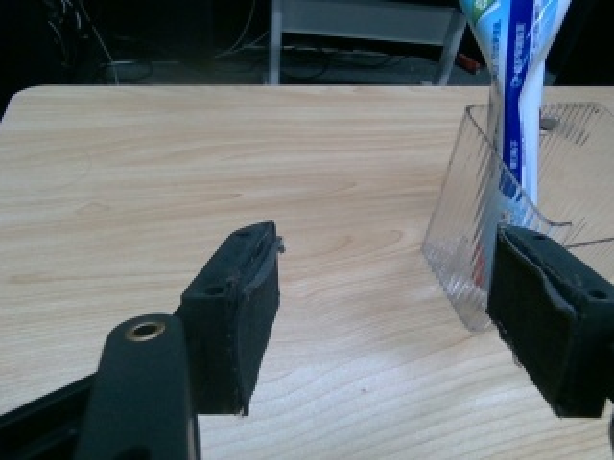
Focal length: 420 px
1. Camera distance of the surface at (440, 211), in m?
It's roughly 0.276 metres from the lens.
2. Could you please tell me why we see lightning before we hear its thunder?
Light travels much faster through air than sound does.
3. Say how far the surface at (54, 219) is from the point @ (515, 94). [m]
Best guess: 0.299 metres.
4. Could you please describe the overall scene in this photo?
A pair of black gripper jaws reaches over a light wooden tabletop. On the right, a clear ribbed container holds an upright item with blue, white and green colouring. Behind the table, the background is dark, with some cables and a grey frame visible.
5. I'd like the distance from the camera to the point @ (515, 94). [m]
0.197 metres or so.
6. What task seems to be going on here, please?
Possibly handling an item in a container
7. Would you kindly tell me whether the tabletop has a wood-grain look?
Yes, the tabletop has a wood-grain look.
